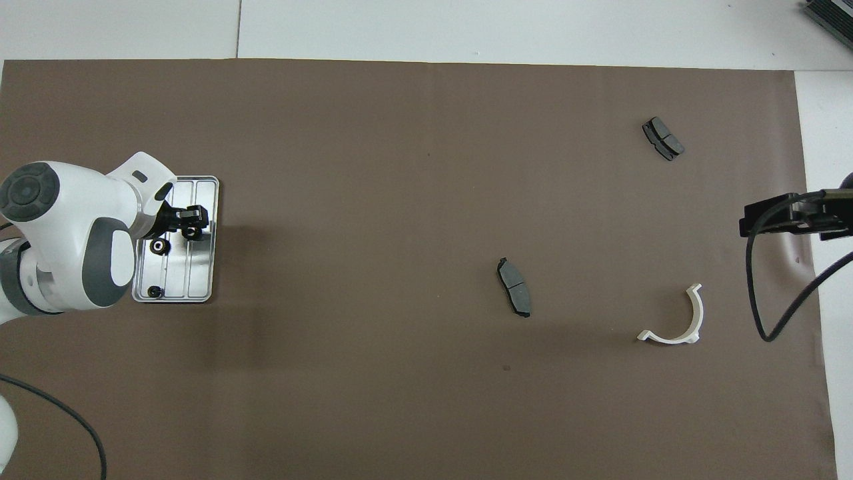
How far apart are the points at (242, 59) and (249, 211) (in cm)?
31.5
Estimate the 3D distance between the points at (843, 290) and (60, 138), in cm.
155.2
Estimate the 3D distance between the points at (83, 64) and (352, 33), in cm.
55.3
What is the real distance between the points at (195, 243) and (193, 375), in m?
0.24
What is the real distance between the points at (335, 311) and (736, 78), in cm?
92.8
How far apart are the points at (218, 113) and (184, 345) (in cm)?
45.4
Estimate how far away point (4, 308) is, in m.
0.54
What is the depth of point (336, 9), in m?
0.95
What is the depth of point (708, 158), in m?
0.90
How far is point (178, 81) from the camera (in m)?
0.93
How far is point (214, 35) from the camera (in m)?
0.94
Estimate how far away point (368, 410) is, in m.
0.84
